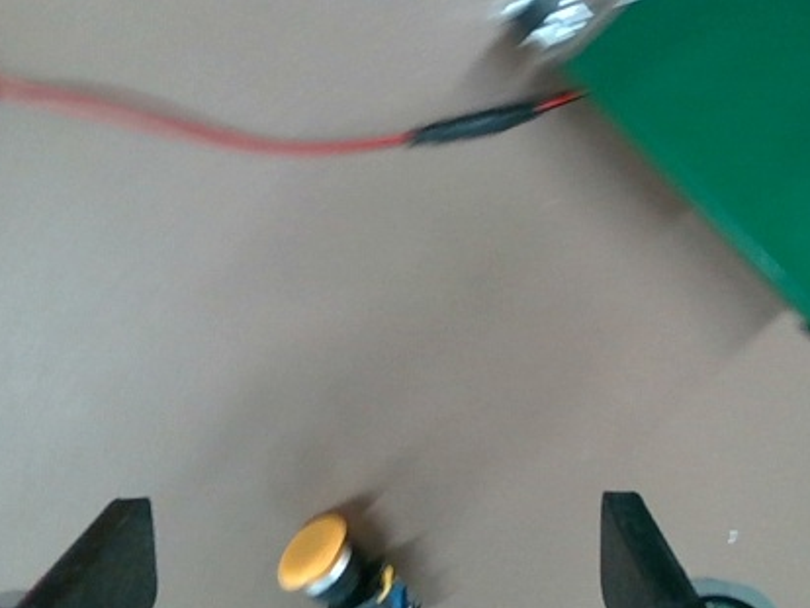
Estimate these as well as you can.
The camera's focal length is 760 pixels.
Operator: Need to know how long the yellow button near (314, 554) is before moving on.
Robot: It's about 0.04 m long.
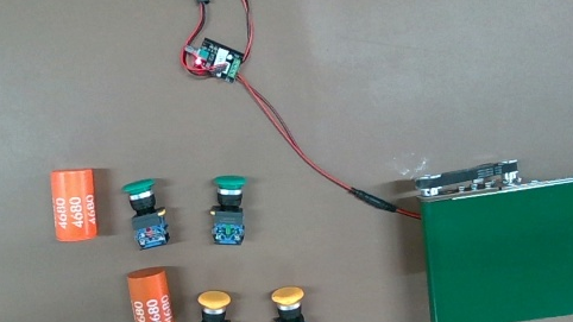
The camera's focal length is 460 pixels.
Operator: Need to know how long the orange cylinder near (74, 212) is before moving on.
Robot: It's about 0.08 m long.
